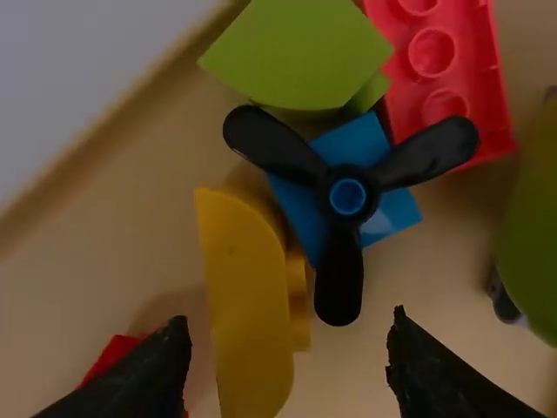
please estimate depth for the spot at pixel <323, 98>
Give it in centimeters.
7.7 cm

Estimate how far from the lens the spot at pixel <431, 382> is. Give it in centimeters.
6.9 cm

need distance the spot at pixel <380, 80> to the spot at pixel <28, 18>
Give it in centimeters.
11.1 cm

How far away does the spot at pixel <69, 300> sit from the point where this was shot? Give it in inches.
4.7 in

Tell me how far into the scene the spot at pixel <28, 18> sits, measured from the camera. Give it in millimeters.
106 mm

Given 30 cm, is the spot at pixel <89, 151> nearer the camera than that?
Yes

